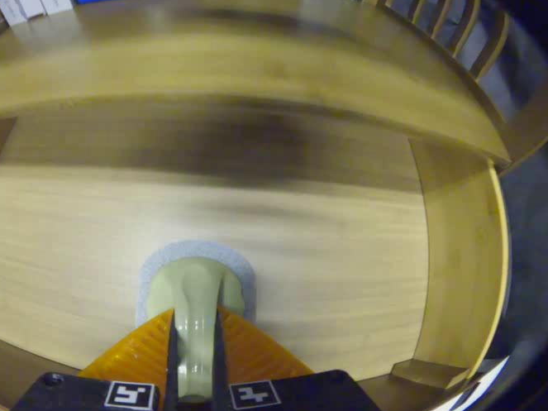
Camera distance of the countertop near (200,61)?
About 123 mm.
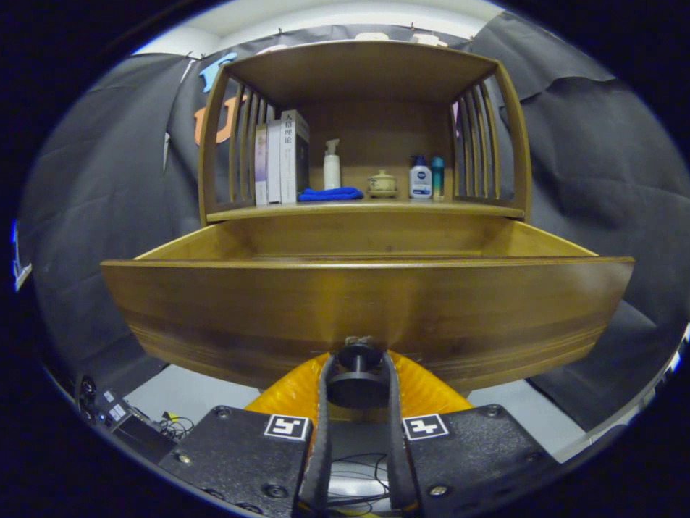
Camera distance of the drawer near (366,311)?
About 136 mm.
